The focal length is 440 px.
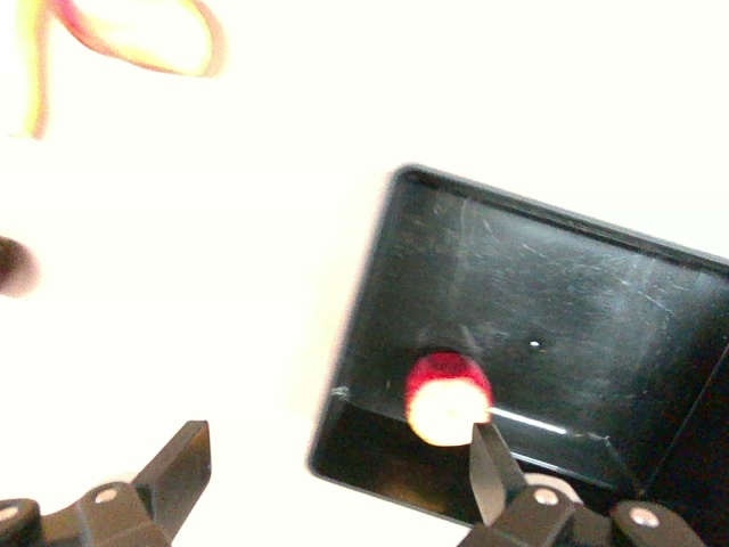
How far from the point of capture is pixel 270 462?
17.98 inches

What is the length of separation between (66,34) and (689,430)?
631 millimetres

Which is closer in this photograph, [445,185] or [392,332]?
[445,185]

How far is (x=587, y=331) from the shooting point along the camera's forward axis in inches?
14.83

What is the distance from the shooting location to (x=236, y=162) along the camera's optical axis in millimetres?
381

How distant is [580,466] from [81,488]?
53.7 cm

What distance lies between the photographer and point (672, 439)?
39.1 cm

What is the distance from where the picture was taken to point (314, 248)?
392 millimetres

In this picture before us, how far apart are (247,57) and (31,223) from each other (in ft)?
0.878

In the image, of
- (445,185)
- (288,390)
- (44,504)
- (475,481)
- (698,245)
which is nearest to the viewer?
(475,481)

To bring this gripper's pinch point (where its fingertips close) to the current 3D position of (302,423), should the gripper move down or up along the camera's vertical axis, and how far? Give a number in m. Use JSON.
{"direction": "down", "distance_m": 0.082}

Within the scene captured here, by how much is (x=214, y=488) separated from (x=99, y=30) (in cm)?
43.8

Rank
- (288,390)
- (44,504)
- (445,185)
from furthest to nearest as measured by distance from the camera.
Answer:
1. (44,504)
2. (288,390)
3. (445,185)

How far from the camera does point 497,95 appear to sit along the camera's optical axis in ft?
1.121

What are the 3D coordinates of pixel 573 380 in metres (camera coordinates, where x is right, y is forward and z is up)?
(0.182, 0.390, -0.090)

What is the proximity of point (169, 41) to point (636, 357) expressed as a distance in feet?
1.490

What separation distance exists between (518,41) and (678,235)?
0.651 ft

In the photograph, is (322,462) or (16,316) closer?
(322,462)

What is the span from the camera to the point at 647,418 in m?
0.390

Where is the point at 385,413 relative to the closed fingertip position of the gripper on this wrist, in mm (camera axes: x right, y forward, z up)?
(27, 259, -67)

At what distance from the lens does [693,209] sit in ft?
1.129

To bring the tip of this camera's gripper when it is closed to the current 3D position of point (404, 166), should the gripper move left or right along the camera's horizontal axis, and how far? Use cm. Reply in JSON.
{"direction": "right", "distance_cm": 3.2}

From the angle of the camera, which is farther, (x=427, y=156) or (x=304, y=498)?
(x=304, y=498)

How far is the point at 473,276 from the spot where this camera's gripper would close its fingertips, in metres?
0.244

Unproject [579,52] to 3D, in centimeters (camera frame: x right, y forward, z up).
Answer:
(15.8, 32.7, 16.9)

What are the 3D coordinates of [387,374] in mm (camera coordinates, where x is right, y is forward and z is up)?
(18, 413, -90)

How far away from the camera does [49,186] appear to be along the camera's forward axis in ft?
1.341
